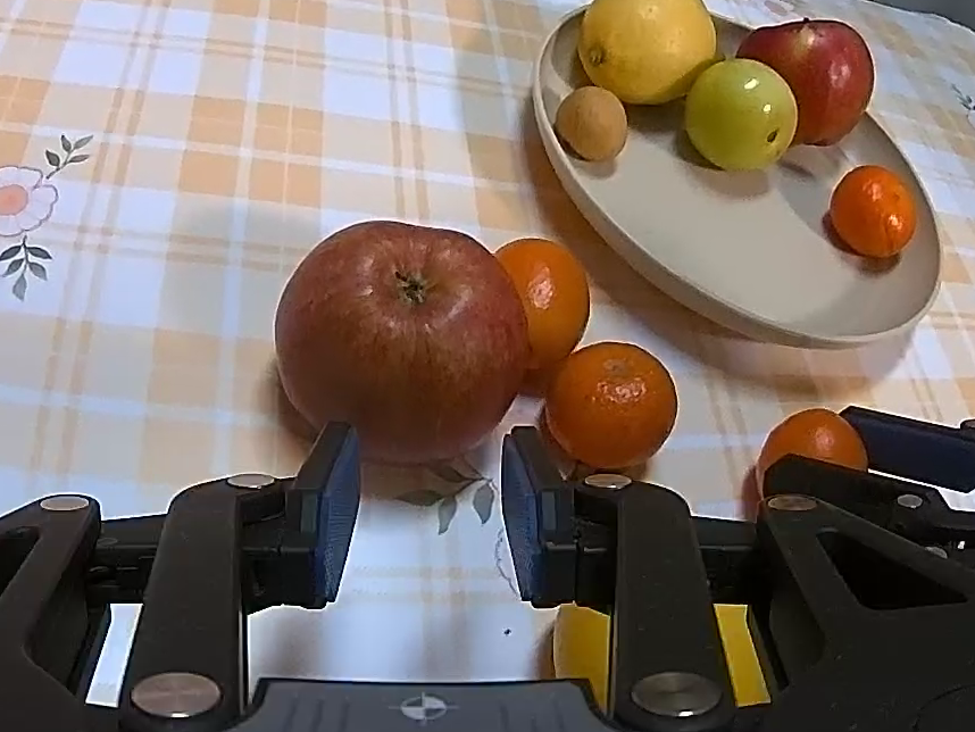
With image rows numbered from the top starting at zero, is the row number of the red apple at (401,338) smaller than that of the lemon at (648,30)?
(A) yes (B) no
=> B
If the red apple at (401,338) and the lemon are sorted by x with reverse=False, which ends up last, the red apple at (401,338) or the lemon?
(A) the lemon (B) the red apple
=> A
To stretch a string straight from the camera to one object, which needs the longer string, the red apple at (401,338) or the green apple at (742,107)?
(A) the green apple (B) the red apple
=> A
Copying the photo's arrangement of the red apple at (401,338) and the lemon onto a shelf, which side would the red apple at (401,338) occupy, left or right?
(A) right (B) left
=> B
